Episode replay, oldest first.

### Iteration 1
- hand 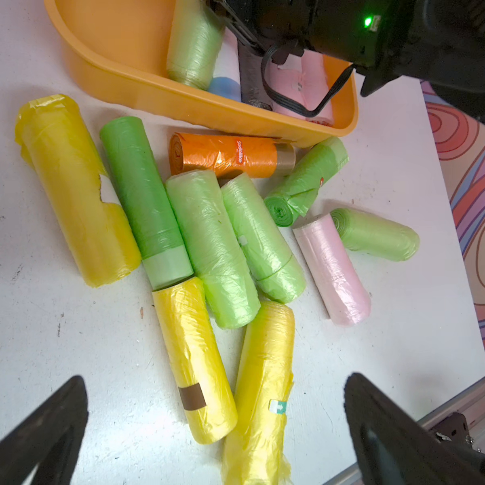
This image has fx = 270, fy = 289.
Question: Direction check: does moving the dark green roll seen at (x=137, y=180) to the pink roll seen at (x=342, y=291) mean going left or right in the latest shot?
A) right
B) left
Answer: A) right


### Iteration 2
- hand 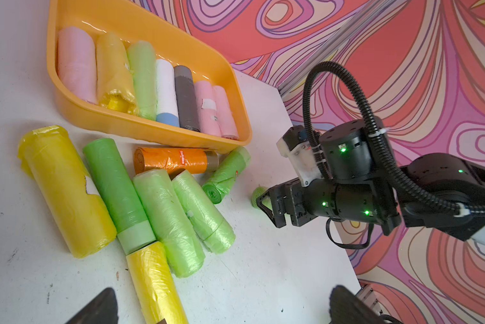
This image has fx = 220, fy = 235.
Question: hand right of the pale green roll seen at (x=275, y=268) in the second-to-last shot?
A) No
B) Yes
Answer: A) No

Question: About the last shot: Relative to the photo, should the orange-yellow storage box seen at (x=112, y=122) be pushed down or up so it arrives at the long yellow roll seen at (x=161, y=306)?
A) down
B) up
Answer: A) down

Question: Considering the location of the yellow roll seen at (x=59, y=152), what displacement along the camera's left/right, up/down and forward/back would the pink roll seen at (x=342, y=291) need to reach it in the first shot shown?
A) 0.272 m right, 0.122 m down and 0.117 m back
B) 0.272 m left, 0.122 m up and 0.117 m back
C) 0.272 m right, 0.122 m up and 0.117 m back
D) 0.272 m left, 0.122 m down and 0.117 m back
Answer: B) 0.272 m left, 0.122 m up and 0.117 m back

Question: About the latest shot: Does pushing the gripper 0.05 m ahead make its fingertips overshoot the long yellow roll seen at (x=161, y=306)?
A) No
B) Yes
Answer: A) No

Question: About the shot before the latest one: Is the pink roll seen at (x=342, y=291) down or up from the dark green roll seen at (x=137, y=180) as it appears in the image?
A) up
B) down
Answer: B) down

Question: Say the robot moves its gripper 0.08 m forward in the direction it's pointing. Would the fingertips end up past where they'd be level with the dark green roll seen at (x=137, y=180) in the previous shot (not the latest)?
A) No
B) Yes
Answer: A) No

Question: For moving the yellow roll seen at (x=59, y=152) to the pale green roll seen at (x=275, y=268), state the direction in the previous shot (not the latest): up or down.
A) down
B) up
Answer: A) down

